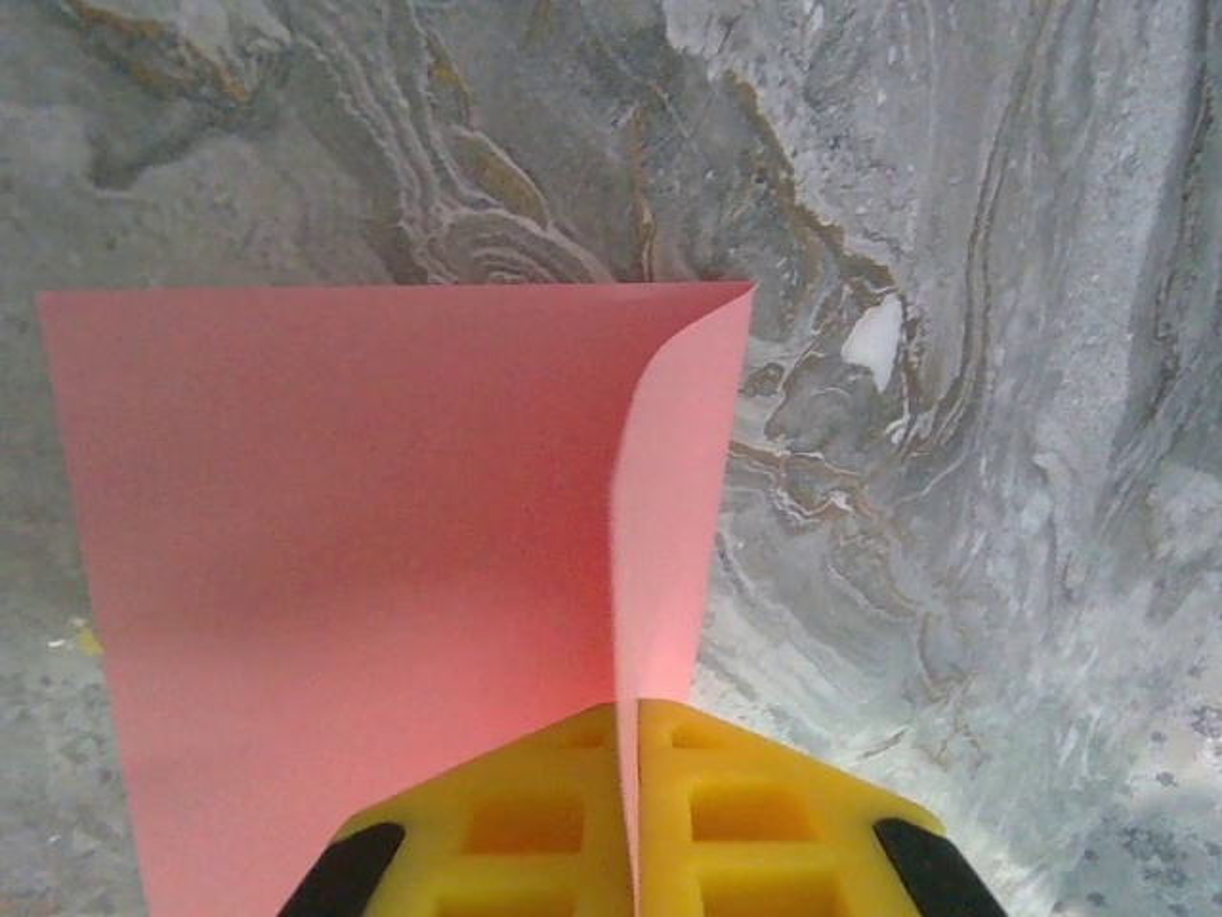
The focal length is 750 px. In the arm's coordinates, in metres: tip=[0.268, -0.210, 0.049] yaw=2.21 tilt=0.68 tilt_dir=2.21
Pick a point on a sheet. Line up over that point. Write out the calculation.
Sheet: at (382, 535)
Where the gripper would land: (509, 626)
Gap right in the picture ≈ -0.015 m
Gap up in the picture ≈ 0.021 m
Picture right, in the arm's axes = (cos(yaw), sin(yaw)) = (cos(2.21), sin(2.21)) = (-0.597, 0.803)
Picture up, in the arm's axes = (-sin(yaw), cos(yaw)) = (-0.803, -0.597)
Move = gap right · picture right + gap up · picture up = -0.015 · (-0.597, 0.803) + 0.021 · (-0.803, -0.597) = (-0.008, -0.025) m
Target = tip + move = (0.268, -0.210) + (-0.008, -0.025) = (0.260, -0.235) m
Length of the move = √((-0.008)² + (-0.025)²) = 0.026 m
Lined up already (within 0.02 m)? 0.026 ≥ 0.02, so no
